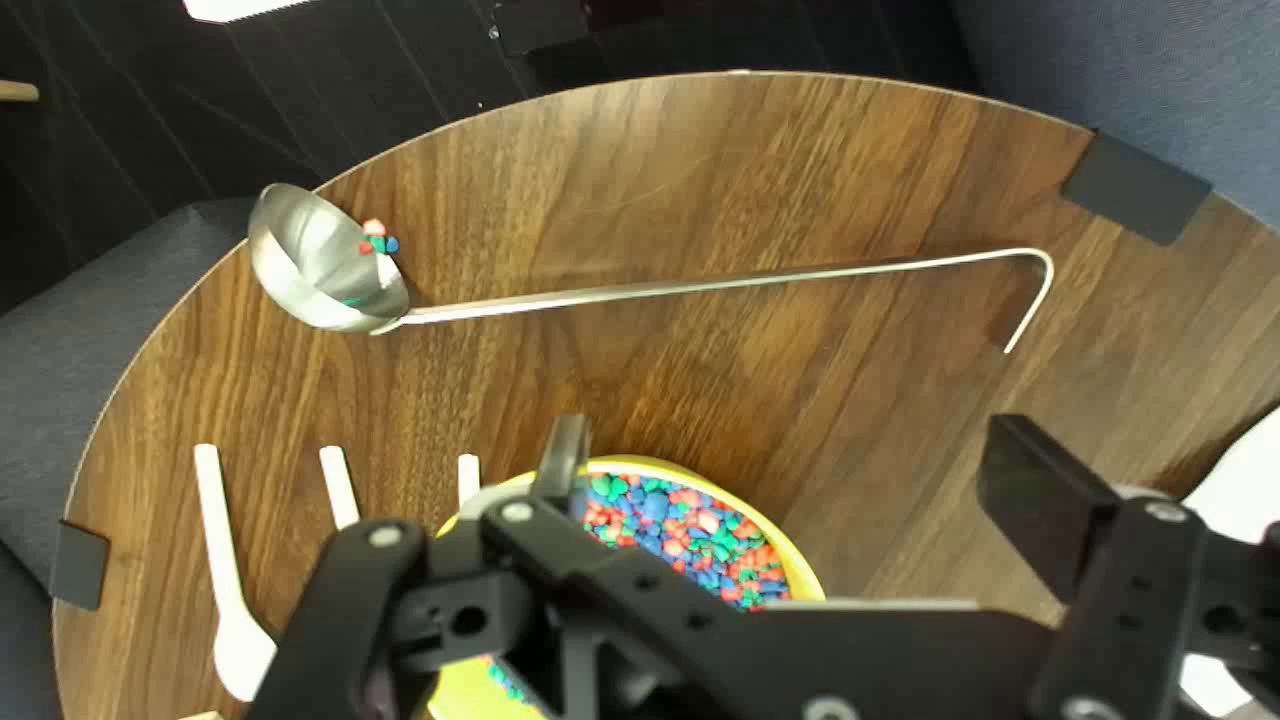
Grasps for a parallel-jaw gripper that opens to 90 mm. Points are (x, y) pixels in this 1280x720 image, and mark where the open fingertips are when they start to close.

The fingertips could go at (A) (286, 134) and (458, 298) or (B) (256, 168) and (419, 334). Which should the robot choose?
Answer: B

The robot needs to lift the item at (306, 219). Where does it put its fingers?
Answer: [[314, 177], [343, 333]]

